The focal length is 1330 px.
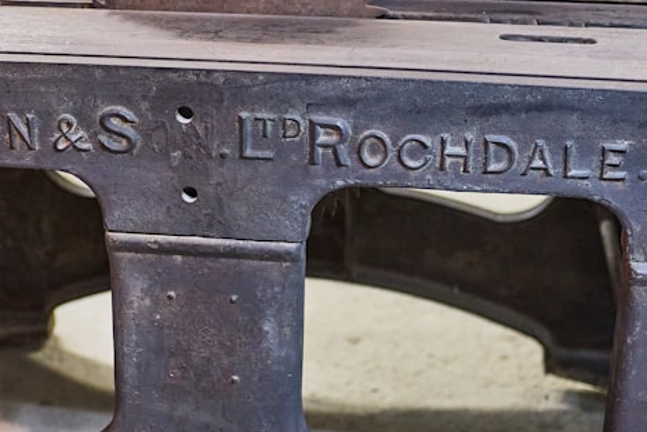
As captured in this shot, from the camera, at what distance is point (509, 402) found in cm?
244

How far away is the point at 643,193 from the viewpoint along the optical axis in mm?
1426

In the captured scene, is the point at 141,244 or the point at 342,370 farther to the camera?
the point at 342,370

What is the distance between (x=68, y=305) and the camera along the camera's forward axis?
8.97 ft

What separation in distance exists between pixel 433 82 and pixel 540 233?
1.03m

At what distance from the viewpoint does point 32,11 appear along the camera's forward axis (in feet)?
5.23

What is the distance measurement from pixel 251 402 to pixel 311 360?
99cm

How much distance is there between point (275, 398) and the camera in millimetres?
1581

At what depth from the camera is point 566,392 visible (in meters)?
2.48

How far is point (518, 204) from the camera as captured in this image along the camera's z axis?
342cm

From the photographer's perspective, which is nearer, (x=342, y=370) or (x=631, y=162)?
(x=631, y=162)

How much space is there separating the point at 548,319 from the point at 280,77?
1.18m

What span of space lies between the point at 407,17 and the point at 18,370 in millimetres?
1192

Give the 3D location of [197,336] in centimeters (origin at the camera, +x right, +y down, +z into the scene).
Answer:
(-15, 14, 155)

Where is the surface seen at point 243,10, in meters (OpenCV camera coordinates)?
(-0.10, -0.25, 1.60)

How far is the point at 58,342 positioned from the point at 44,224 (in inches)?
10.9

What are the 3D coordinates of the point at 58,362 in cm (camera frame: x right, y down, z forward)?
(-50, 28, 250)

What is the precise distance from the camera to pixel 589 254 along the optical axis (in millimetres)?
2375

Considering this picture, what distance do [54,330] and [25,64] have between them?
1277 millimetres

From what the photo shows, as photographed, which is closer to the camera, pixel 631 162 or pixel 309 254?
pixel 631 162

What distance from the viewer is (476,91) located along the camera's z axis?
1.39m
